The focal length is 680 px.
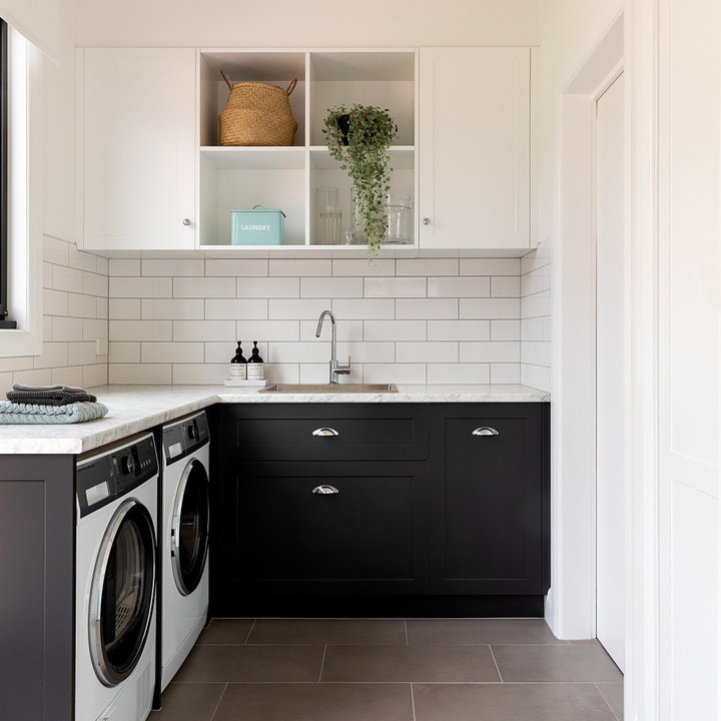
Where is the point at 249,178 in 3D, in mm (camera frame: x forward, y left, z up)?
(3402, 551, 906)

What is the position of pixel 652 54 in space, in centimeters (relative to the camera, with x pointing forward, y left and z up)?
(174, -74, 78)

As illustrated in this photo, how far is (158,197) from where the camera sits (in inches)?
119

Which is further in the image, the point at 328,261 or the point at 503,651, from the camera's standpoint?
the point at 328,261

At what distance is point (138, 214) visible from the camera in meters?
3.03

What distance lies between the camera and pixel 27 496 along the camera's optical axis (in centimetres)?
152

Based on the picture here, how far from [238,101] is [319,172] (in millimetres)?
520

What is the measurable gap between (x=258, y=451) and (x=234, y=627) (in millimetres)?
710

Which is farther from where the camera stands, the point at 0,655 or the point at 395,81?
the point at 395,81

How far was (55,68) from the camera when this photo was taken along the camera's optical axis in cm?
282

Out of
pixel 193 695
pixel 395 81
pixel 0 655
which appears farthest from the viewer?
pixel 395 81

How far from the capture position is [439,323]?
340 centimetres

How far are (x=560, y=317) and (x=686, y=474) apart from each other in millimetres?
1175

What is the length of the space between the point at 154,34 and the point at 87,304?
124 centimetres

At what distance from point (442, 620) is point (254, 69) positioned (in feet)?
8.57

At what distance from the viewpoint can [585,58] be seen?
7.66 ft

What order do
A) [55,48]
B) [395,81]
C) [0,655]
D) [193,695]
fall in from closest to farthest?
[0,655], [193,695], [55,48], [395,81]

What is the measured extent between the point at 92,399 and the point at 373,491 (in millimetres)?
1232

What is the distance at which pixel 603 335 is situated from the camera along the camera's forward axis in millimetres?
2617

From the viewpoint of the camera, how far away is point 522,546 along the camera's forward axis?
9.25 feet

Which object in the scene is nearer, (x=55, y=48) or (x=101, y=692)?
(x=101, y=692)

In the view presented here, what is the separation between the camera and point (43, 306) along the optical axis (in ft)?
8.98

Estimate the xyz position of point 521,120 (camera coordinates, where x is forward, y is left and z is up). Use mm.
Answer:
(2996, -705, 1052)
